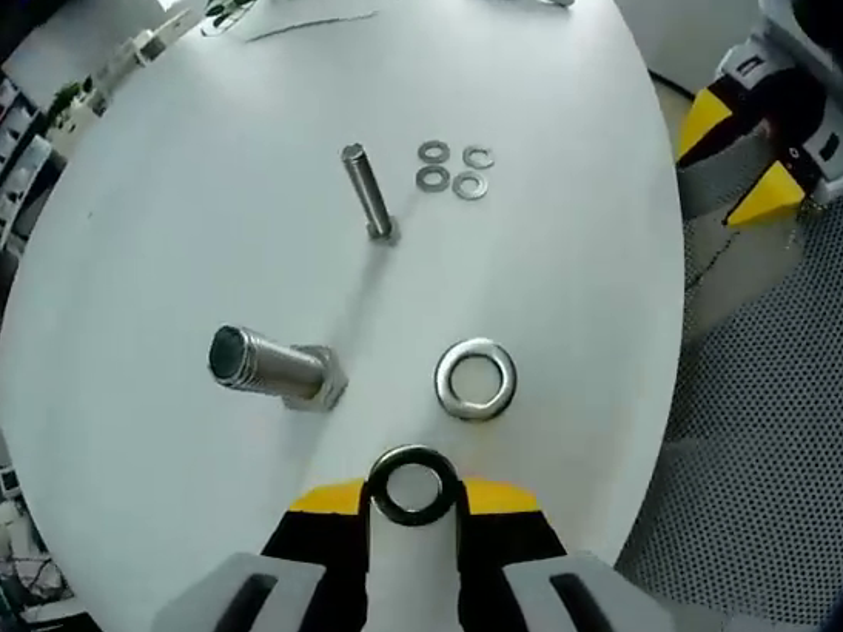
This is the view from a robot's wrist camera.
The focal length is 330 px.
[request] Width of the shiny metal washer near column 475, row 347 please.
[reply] 36 mm
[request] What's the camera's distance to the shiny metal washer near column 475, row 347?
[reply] 142 mm
